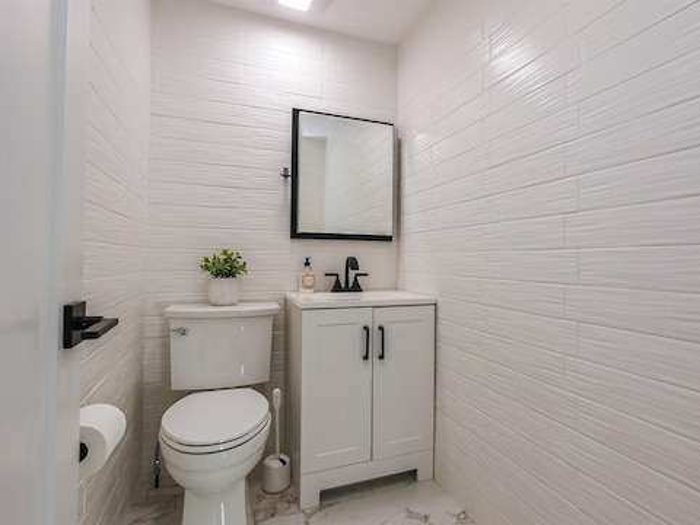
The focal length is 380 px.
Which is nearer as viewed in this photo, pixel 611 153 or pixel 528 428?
pixel 611 153

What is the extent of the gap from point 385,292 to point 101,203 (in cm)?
136

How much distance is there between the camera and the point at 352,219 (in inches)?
85.7

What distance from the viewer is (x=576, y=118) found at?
1035 millimetres

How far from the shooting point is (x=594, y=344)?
0.98 m

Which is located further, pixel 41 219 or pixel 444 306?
pixel 444 306

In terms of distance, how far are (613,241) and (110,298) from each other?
5.23 feet

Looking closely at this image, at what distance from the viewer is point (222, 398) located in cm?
164

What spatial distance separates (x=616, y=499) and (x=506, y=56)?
1456 mm

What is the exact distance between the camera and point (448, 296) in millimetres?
1731

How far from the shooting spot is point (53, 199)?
61cm

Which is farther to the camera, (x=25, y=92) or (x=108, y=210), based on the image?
(x=108, y=210)

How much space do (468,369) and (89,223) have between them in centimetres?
143

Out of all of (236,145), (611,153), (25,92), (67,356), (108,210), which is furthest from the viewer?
(236,145)

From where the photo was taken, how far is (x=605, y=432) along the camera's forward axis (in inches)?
37.0

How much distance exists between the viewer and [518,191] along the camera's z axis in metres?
1.28

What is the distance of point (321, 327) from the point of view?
1.67 m

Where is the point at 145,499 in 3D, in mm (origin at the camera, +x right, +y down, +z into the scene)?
(-902, 1066, 1825)

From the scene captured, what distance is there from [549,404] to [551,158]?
79cm

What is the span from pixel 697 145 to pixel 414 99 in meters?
1.55

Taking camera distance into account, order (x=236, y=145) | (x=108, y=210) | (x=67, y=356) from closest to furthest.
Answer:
(x=67, y=356), (x=108, y=210), (x=236, y=145)

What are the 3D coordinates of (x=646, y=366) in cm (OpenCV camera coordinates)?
(73, 25, 84)

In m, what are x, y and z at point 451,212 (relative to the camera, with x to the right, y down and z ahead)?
(0.48, -0.23, 1.71)
